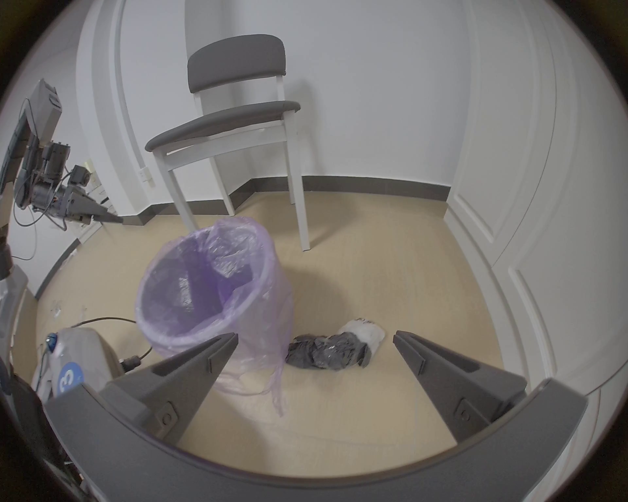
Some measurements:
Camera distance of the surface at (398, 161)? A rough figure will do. I'd estimate 74 cm.
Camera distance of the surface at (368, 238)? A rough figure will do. I'd estimate 60 cm.
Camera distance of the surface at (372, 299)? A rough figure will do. I'd estimate 42 cm.
